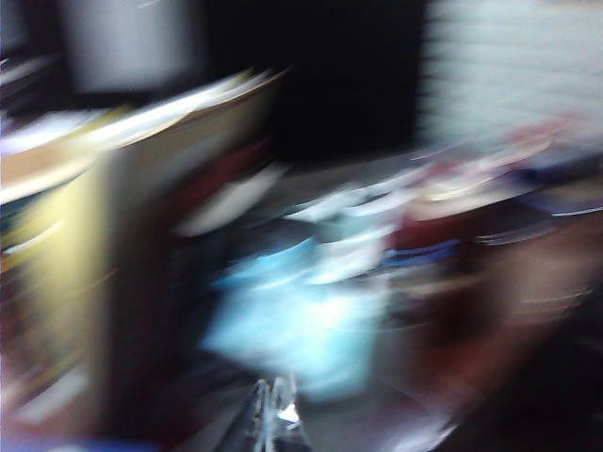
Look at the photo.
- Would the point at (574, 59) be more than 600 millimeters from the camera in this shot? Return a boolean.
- True
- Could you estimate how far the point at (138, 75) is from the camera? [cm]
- Around 99 centimeters.
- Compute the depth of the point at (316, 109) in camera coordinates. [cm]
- The point at (316, 109) sits about 74 centimeters away.
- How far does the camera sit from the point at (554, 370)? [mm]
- The depth is 515 millimeters.
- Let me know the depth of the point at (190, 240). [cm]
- The depth is 35 centimeters.
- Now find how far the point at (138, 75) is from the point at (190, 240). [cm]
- That's roughly 79 centimeters.
